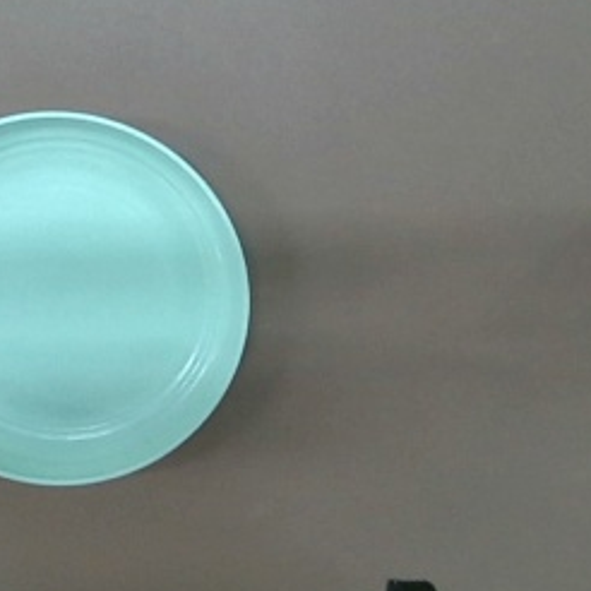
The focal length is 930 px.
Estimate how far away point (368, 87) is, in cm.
48.2
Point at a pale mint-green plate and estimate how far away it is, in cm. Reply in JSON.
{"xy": [58, 275], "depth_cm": 49.7}
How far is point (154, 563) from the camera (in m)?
0.534
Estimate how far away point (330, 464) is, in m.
0.523
